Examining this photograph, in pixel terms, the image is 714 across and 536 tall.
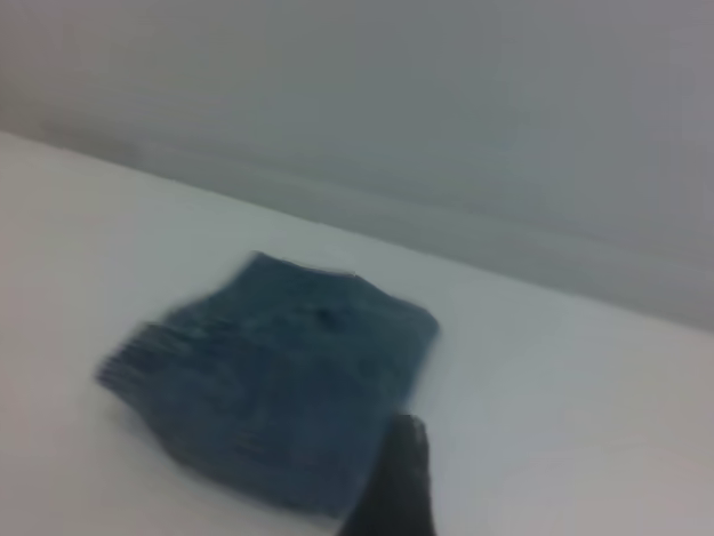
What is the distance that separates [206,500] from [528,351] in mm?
357

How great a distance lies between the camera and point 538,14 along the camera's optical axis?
2.441 feet

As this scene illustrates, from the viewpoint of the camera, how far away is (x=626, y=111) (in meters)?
0.765

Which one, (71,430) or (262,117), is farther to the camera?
(262,117)

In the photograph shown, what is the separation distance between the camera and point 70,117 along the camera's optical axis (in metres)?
1.070

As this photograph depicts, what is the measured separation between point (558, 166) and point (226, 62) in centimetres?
44.6

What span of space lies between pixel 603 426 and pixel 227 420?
0.343 metres

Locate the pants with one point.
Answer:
(274, 372)

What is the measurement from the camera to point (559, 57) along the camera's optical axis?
760 millimetres

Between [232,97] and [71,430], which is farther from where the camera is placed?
[232,97]

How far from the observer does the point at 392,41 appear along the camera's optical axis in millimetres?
824

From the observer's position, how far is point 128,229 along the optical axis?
0.867m

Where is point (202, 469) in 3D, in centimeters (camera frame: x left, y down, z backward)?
(12.7, 16.6, -57.1)

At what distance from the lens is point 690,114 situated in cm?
74.3

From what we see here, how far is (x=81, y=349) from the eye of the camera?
692mm

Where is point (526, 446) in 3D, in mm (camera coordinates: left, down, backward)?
(-151, 159, -623)

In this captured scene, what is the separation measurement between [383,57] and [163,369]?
456 mm
